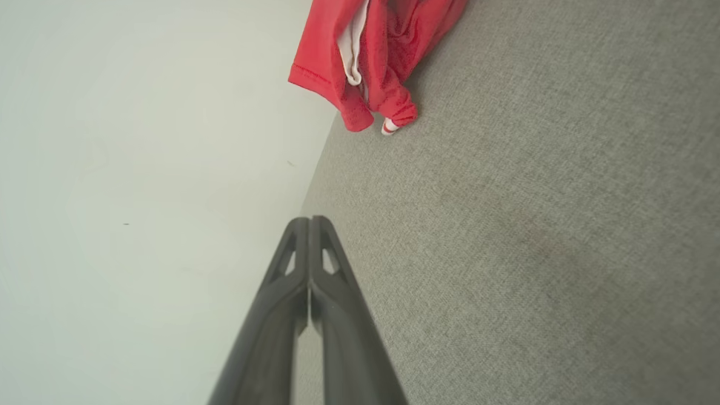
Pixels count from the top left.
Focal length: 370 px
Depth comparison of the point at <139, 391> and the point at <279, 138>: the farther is the point at <139, 391>.
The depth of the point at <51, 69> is 48 cm.
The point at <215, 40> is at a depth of 52 cm.
